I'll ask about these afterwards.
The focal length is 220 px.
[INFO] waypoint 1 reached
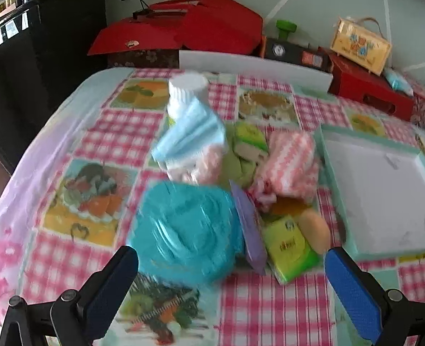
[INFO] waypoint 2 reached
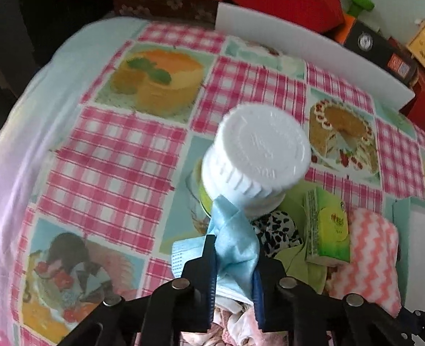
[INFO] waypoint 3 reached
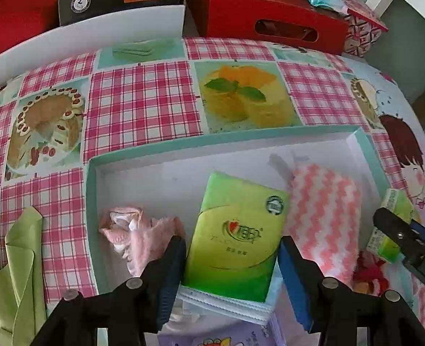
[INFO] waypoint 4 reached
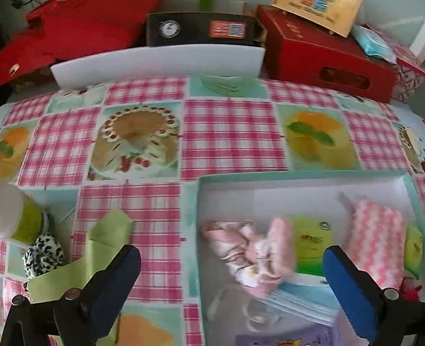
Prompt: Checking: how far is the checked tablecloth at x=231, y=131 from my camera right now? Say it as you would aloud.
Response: Twenty-seven centimetres

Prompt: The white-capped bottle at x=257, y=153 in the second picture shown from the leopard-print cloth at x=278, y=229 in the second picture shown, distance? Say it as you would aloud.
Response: Nine centimetres

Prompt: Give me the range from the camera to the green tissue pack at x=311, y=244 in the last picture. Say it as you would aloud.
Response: Seventeen centimetres

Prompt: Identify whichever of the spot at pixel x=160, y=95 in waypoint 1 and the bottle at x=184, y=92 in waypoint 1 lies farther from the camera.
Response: The spot at pixel x=160, y=95 in waypoint 1

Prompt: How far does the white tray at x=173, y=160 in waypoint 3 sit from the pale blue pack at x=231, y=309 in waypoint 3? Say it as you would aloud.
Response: Thirteen centimetres

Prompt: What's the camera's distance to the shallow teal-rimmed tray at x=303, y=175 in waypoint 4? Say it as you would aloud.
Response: Twenty-two centimetres

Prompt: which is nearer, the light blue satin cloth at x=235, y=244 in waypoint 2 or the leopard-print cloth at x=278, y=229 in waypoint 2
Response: The light blue satin cloth

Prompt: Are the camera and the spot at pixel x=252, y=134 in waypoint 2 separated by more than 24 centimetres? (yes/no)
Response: No

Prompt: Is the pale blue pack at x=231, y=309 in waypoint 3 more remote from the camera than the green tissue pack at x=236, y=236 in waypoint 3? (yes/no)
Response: Yes

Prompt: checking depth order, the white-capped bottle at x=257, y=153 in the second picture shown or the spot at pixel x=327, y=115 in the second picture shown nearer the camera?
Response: The white-capped bottle at x=257, y=153 in the second picture shown

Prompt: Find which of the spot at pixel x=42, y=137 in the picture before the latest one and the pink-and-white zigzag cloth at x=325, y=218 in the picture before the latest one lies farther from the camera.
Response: The spot at pixel x=42, y=137 in the picture before the latest one

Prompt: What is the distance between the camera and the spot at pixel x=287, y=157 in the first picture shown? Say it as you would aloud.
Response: Twenty-six centimetres

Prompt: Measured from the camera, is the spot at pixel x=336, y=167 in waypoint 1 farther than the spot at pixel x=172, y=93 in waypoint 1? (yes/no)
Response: Yes

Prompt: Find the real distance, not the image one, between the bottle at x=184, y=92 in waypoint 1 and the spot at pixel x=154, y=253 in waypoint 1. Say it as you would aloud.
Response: Eighteen centimetres

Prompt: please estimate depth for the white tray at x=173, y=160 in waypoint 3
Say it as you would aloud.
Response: Twenty centimetres

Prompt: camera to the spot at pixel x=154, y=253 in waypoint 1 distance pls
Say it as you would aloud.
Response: Fourteen centimetres

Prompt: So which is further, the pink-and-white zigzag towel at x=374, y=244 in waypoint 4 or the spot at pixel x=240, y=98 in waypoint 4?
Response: The spot at pixel x=240, y=98 in waypoint 4

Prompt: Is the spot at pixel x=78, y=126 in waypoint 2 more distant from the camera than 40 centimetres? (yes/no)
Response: No

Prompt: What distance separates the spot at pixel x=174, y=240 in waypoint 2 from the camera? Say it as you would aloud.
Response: Eighteen centimetres

